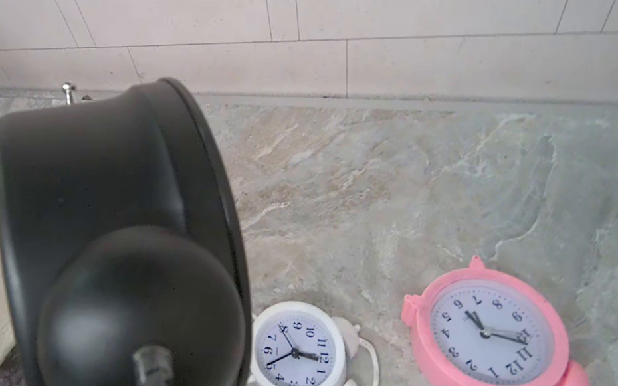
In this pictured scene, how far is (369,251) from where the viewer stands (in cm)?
50.9

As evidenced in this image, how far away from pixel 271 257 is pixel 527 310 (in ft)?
0.756

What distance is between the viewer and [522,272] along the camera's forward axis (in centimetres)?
48.9

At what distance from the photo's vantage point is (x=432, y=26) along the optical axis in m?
0.572

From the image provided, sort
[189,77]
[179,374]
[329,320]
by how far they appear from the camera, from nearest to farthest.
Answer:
1. [179,374]
2. [329,320]
3. [189,77]

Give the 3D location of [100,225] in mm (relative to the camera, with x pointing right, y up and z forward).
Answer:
(-45, -7, 89)

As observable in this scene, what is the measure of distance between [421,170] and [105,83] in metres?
0.497

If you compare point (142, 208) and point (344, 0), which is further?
point (344, 0)

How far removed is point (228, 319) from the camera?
8.8 centimetres

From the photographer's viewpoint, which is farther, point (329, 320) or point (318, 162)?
point (318, 162)

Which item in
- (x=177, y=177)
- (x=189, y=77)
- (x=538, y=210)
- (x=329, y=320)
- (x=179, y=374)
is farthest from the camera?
(x=189, y=77)

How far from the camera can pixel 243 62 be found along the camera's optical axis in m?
0.632

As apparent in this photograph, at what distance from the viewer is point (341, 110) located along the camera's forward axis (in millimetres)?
627

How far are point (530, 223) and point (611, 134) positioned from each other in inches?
5.38

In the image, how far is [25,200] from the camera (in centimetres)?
8.5

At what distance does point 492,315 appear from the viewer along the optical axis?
0.437m

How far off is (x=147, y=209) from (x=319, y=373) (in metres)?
0.352

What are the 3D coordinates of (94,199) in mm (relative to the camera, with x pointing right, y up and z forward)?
(-47, -2, 90)

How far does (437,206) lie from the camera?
53.5 centimetres

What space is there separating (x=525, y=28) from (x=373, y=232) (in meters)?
0.267

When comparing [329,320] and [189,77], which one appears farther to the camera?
[189,77]

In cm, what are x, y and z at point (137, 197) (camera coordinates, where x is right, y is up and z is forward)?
(-3.9, -0.1, 9.5)

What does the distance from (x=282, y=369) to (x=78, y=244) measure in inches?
14.15
